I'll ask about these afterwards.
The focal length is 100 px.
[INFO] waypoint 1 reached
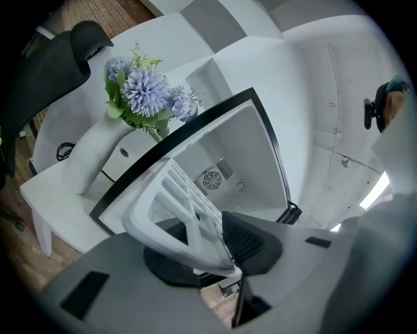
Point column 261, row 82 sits 49 cm from the camera.
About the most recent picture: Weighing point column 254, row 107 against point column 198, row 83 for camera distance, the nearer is point column 254, row 107.
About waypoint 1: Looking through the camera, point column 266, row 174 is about 28 cm away.
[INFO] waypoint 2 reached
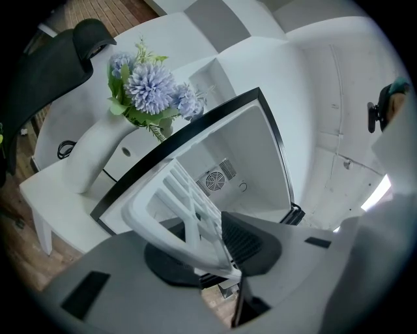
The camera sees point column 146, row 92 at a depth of 8 cm.
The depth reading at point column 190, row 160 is 36 cm.
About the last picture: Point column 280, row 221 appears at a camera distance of 27 cm.
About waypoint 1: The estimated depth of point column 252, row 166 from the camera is 33 cm.
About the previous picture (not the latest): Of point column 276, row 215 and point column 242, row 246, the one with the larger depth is point column 276, row 215.
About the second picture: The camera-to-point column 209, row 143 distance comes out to 36 cm.
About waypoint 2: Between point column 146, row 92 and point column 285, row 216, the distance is 46 cm.
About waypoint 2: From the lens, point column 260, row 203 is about 38 cm away.
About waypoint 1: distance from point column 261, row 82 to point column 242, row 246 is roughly 81 cm
